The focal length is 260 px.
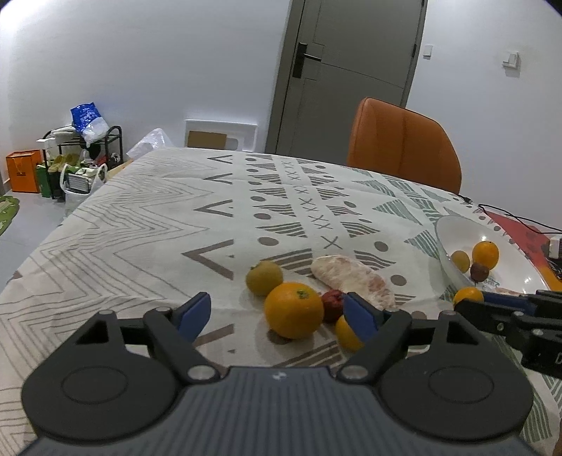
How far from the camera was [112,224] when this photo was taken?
22.5 cm

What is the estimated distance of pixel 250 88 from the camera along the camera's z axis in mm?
1410

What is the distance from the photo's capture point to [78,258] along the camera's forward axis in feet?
0.579

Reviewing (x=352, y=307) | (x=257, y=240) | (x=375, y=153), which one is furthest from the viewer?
(x=375, y=153)

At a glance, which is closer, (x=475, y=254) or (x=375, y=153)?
(x=475, y=254)

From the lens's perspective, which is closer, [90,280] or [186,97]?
[90,280]

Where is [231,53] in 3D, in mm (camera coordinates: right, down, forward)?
(-282, -1081, 1272)

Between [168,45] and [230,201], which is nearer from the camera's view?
[230,201]

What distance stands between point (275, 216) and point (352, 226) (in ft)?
0.283

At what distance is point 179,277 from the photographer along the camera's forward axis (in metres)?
0.188

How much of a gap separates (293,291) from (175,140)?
1673 millimetres

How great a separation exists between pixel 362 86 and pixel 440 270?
5.184 ft

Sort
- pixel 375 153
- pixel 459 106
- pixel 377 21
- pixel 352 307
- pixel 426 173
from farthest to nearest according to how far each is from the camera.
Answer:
1. pixel 377 21
2. pixel 459 106
3. pixel 426 173
4. pixel 375 153
5. pixel 352 307

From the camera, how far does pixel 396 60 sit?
131.7cm

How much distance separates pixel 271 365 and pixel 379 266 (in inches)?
5.94

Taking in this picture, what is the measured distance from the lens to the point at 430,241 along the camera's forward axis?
0.301 metres

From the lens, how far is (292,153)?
1.666m

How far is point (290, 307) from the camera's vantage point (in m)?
0.155

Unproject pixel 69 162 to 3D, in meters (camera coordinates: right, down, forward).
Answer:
(-1.476, -0.505, 1.348)

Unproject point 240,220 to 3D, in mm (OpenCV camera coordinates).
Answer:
(-39, -14, 265)

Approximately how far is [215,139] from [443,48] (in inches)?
61.16

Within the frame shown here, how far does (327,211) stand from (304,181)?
0.303 feet

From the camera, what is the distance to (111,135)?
55.37 inches
